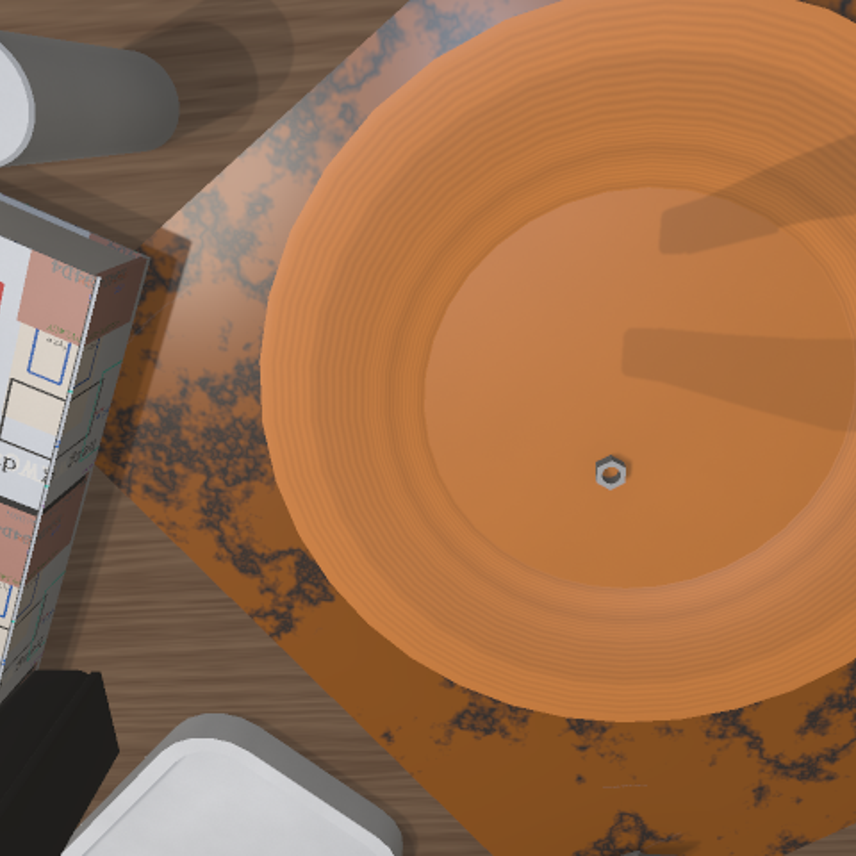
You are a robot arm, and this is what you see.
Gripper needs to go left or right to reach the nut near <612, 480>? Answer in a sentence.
Measured against the claw, the nut near <612, 480> lies right.
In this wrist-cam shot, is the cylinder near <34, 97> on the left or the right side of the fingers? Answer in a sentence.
The cylinder near <34, 97> lies to the gripper's left.
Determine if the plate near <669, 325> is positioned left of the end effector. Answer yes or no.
no
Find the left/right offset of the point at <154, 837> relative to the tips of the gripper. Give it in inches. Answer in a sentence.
Measured sideways from the fingers, the position of the point at <154, 837> is 6.3 in left.
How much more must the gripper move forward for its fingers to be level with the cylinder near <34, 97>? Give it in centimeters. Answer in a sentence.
The remaining forward travel before the fingers are even with the cylinder near <34, 97> is 10.9 cm.
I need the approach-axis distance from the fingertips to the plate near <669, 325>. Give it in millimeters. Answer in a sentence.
Only counting the approach direction, the plate near <669, 325> is forward of the fingertip plane by 173 mm.
